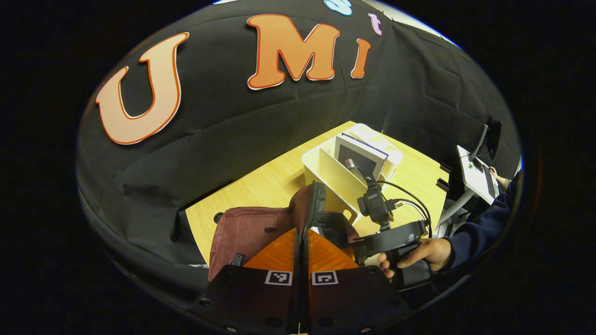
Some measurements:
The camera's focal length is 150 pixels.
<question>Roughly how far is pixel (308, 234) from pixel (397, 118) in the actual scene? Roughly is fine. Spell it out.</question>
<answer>one hundred thirty-two centimetres</answer>
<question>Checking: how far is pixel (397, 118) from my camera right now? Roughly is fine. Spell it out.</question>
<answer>ninety-eight centimetres</answer>
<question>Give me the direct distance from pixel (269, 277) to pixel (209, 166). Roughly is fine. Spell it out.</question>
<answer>forty-nine centimetres</answer>
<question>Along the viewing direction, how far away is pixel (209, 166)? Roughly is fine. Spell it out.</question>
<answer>forty-five centimetres</answer>
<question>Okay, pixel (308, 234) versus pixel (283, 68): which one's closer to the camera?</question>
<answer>pixel (308, 234)</answer>
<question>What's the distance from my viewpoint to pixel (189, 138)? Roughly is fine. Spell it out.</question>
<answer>thirty-two centimetres</answer>
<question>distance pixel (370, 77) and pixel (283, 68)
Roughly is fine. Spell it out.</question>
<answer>sixty-four centimetres</answer>
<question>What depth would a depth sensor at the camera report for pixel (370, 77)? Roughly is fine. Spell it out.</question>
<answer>sixty-four centimetres</answer>
